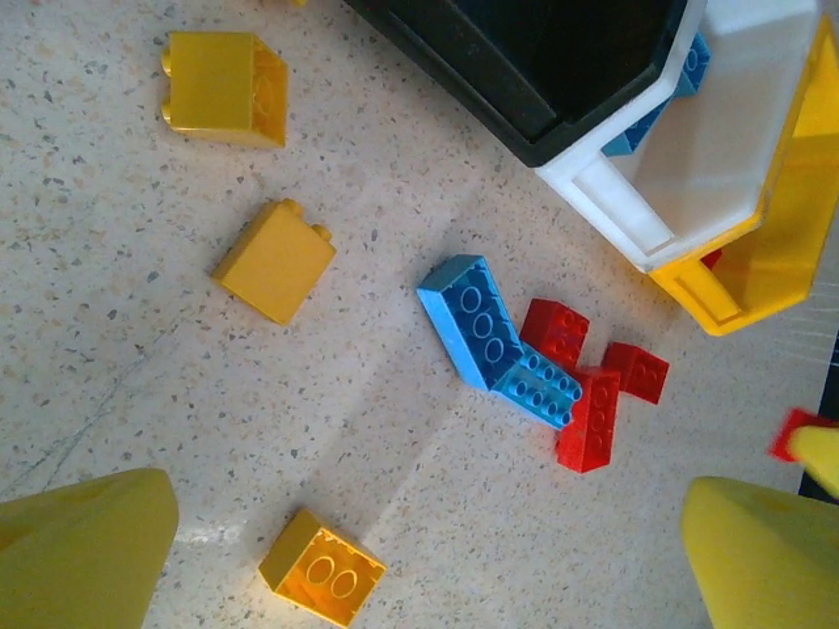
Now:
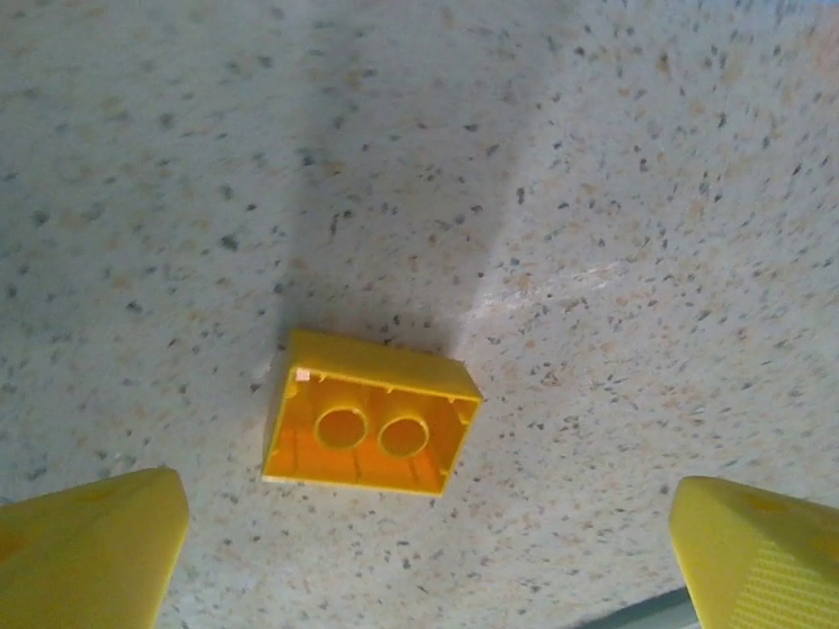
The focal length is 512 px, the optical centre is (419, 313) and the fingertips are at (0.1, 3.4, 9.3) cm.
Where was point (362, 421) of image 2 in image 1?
[330, 568]
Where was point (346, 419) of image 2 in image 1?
[321, 567]
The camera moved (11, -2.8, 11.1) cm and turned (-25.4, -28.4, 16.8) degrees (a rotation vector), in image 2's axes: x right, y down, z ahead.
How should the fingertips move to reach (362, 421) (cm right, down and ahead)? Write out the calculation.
Same point in image 1: (330, 568)
Lens distortion: small
Without the rotation = (330, 568) rotated by (25.4, 28.4, -16.8) degrees = (630, 305)
Shift in x = 630 - 362 = 268 px
Pixels from centre = 630 - 419 = 211 px
Depth = (focal length * move right - pixels from centre * move ahead) / shift = (512 * 11 - 211 * 11.1) / 268 = (5632 - 2342.1) / 268 = 3289.9 / 268 = 12.3 cm
Right of the camera = (x - centre x) * depth / focal length = (362 - 419) * 12.3 / 512 = -1.4 cm
Down from the camera = (y - centre y) * depth / focal length = (421 - 313) * 12.3 / 512 = 2.6 cm
From the fingertips = (right, down, depth) - fingertips = (-1.4, 2.6, 12.3) - (0.1, 3.4, 9.3) = (-1.5, -0.8, 3.0) cm
If I closed now, would that point be between the fingertips? no
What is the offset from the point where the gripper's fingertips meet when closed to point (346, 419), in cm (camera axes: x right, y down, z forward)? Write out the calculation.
Same point in image 1: (321, 567)
Lens distortion: small
Without the rotation = (321, 567) rotated by (25.4, 28.4, -16.8) degrees = (621, 306)
Shift in x = 621 - 346 = 275 px
Pixels from centre = 621 - 419 = 202 px
Depth = (focal length * move right - pixels from centre * move ahead) / shift = (512 * 11 - 202 * 11.1) / 275 = (5632 - 2242.2) / 275 = 3389.8 / 275 = 12.3 cm
Right of the camera = (x - centre x) * depth / focal length = (346 - 419) * 12.3 / 512 = -1.8 cm
Down from the camera = (y - centre y) * depth / focal length = (419 - 313) * 12.3 / 512 = 2.5 cm
From the fingertips = (right, down, depth) - fingertips = (-1.8, 2.5, 12.3) - (0.1, 3.4, 9.3) = (-1.9, -0.9, 3.0) cm
If I closed now, would that point be between the fingertips? no
